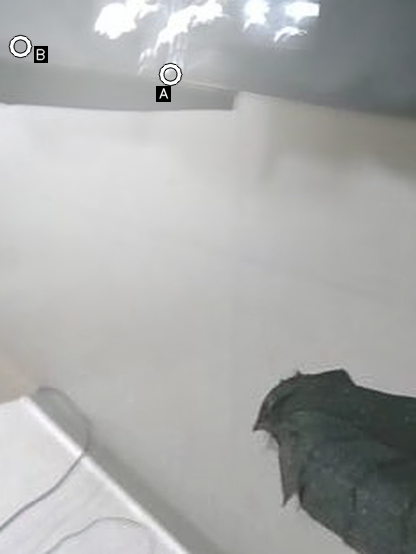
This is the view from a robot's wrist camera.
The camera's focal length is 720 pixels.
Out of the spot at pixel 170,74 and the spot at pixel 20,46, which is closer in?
The spot at pixel 170,74 is closer to the camera.
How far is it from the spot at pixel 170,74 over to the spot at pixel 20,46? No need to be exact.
My estimate is 19 centimeters.
